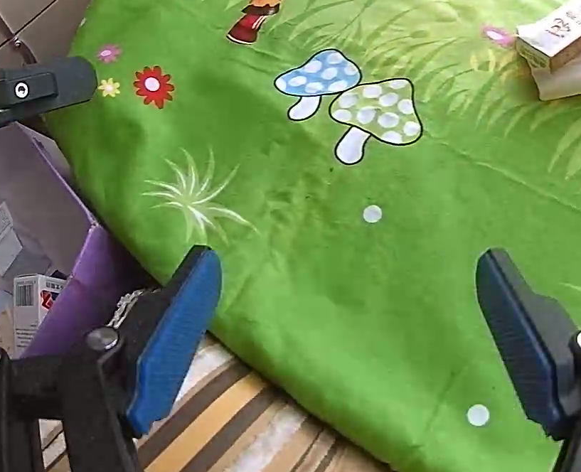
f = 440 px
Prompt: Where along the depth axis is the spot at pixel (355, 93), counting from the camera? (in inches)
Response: around 10.1 inches

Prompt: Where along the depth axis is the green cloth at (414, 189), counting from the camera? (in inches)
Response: around 8.7 inches

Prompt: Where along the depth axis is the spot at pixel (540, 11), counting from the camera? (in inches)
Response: around 10.0 inches

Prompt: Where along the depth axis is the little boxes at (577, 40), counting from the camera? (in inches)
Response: around 7.6 inches

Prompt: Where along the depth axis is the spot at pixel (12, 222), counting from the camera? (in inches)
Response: around 14.8 inches

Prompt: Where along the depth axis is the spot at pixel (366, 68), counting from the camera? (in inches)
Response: around 10.4 inches

